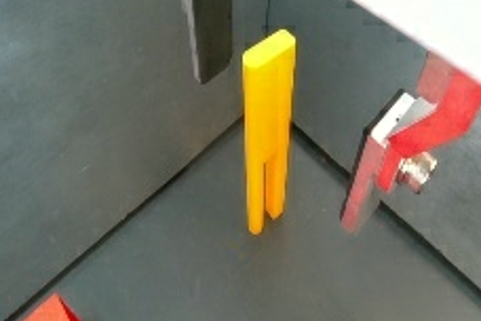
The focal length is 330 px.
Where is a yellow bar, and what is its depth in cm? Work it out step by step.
Position in the image: (266, 131)
Edge pixels: (270, 34), (270, 218)
Apparent span = 218 - 34 = 184 px
Actual span ≈ 15.1 cm
Distance = focal length * actual span / apparent span = 330 * 15.1 / 184 = 27.1 cm
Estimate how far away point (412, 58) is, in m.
0.323
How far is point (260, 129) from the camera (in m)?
0.242
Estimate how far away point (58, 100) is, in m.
0.295
